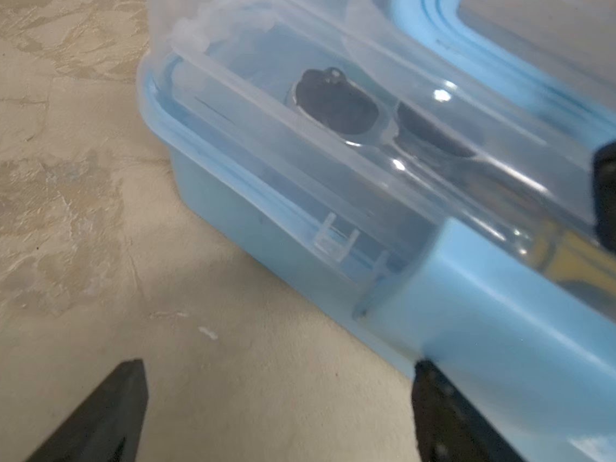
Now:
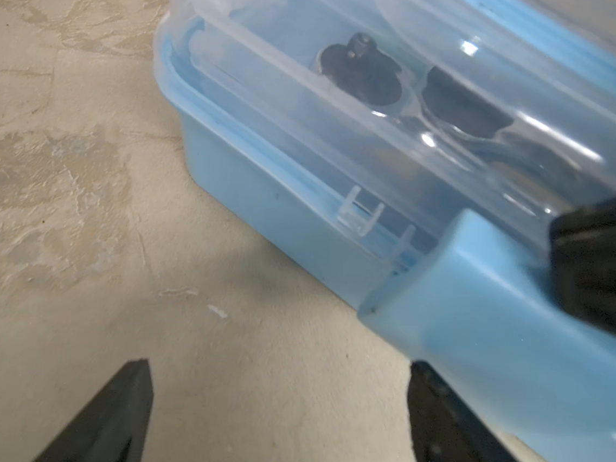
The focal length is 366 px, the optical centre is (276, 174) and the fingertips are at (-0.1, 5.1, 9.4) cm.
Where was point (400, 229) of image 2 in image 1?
[376, 254]
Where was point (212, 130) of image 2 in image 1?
[195, 161]
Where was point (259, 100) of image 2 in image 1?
[237, 131]
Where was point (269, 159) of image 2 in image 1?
[249, 187]
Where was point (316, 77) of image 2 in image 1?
[289, 111]
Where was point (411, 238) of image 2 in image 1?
[386, 262]
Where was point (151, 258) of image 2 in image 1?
[142, 282]
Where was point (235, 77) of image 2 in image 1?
[214, 108]
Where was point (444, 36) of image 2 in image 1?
[402, 76]
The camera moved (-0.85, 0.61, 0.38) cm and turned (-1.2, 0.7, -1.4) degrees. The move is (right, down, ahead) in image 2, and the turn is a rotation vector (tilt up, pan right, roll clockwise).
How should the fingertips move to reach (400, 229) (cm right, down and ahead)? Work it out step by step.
Same point in image 1: (376, 254)
Lens distortion: small
Without the rotation = (376, 254) rotated by (1.2, -0.7, 1.4) degrees = (369, 248)
Shift in x = 369 - 400 = -31 px
Pixels from centre = 369 - 276 = 93 px
Depth = (focal length * move right - pixels from centre * move ahead) / shift = (366 * (-0.85) - 93 * 0.38) / (-31) = (-311.1 - 35.34) / (-31) = -346.44 / (-31) = 11.2 cm
Right of the camera = (x - centre x) * depth / focal length = (400 - 276) * 11.2 / 366 = 3.8 cm
Down from the camera = (y - centre y) * depth / focal length = (229 - 174) * 11.2 / 366 = 1.7 cm
From the fingertips = (right, down, depth) - fingertips = (3.8, 1.7, 11.2) - (-0.1, 5.1, 9.4) = (3.9, -3.4, 1.8) cm
If I closed now, would that point be between the fingertips? no
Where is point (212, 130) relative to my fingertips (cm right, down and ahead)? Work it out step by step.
Same point in image 1: (195, 161)
Lens distortion: small
Without the rotation = (195, 161) rotated by (1.2, -0.7, 1.4) degrees = (191, 151)
Shift in x = 191 - 212 = -21 px
Pixels from centre = 191 - 276 = -85 px
Depth = (focal length * move right - pixels from centre * move ahead) / shift = (366 * (-0.85) - (-85) * 0.38) / (-21) = (-311.1 - (-32.3)) / (-21) = -278.8 / (-21) = 13.3 cm
Right of the camera = (x - centre x) * depth / focal length = (212 - 276) * 13.3 / 366 = -2.3 cm
Down from the camera = (y - centre y) * depth / focal length = (130 - 174) * 13.3 / 366 = -1.6 cm
From the fingertips = (right, down, depth) - fingertips = (-2.3, -1.6, 13.3) - (-0.1, 5.1, 9.4) = (-2.2, -6.7, 3.9) cm
If I closed now, would that point be between the fingertips? no
